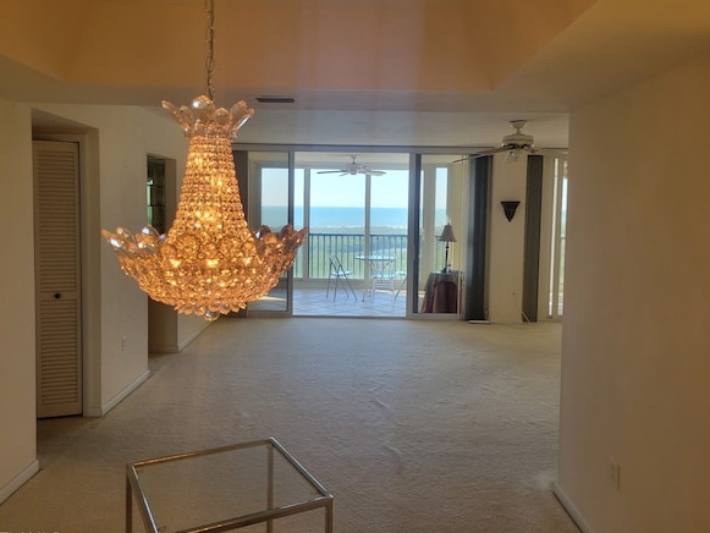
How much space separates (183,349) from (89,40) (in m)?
3.96

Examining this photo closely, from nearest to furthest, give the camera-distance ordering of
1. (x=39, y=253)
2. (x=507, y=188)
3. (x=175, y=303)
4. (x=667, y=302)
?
1. (x=175, y=303)
2. (x=667, y=302)
3. (x=39, y=253)
4. (x=507, y=188)

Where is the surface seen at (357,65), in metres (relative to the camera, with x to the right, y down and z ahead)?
(0.01, -0.84, 2.28)

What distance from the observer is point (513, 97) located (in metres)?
2.45

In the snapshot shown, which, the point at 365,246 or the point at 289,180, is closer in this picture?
the point at 289,180

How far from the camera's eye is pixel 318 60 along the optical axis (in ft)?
7.46

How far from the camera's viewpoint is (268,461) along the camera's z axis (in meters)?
2.25

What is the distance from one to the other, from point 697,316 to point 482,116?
10.5 feet

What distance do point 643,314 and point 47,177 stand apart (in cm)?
360

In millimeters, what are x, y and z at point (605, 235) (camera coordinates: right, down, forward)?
(1106, -138, 2401)

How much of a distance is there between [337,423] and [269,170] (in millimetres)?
4342

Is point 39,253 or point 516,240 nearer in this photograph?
point 39,253

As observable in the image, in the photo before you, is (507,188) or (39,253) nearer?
(39,253)

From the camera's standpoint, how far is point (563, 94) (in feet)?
7.87

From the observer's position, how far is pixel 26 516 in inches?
103

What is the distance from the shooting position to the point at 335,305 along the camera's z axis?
841 centimetres

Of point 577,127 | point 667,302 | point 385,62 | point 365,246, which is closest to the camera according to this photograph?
point 667,302

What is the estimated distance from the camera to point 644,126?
2.08 metres

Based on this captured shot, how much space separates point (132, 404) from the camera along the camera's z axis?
414 centimetres

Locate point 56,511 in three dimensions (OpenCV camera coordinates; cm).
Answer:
(-144, 119, 267)

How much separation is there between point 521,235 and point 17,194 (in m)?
5.83

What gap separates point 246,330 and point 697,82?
559 centimetres

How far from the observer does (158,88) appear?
7.77 feet
